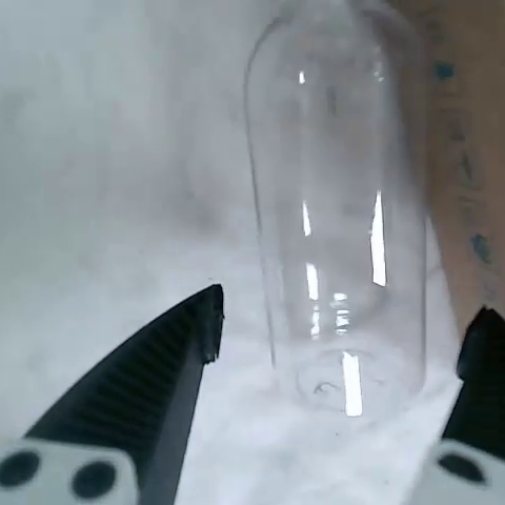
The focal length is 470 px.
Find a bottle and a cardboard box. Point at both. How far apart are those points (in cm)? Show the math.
Bottle: pixel (336, 84), depth ≈ 14.0 cm
Cardboard box: pixel (504, 57), depth ≈ 8.9 cm
Difference in the image plane ≈ 2.6 cm
Depth difference = 14.0 − 8.9 = 5.1 cm
Distance = √(difference in the image plane² + depth difference²) = √(2.6² + 5.1²) = 5.7 cm
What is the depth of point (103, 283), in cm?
14.6
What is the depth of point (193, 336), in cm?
11.6
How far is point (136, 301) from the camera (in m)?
0.15
